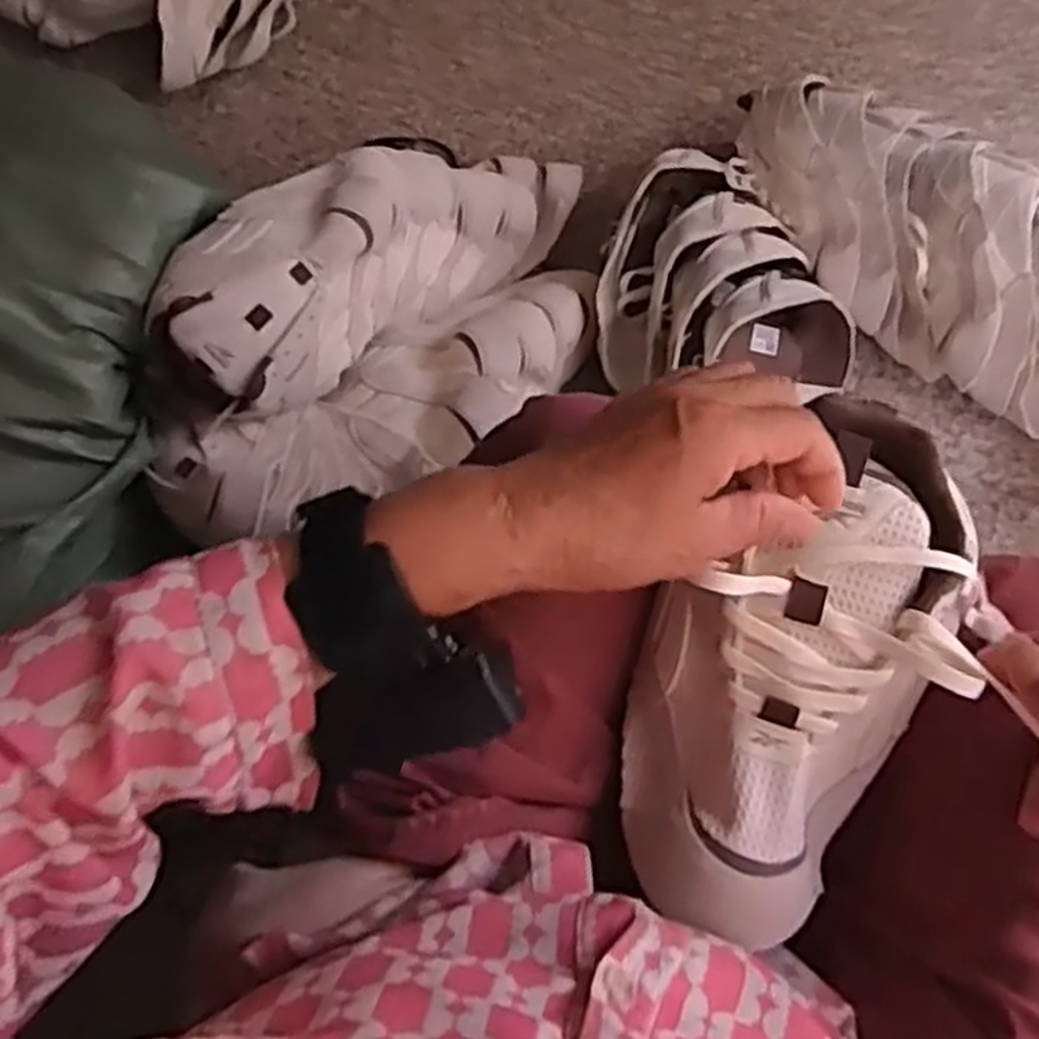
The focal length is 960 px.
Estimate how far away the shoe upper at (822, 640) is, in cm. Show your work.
Endpoints: (954, 483), (638, 890)
Actual size ≈ 22.5 cm
Size in pixels = √((954 − 638)² + (890 − 483)²) = 515 px
Distance from the camera = focal length × actual size / size in pixels = 960 × 22.5 / 515 = 41.9 cm
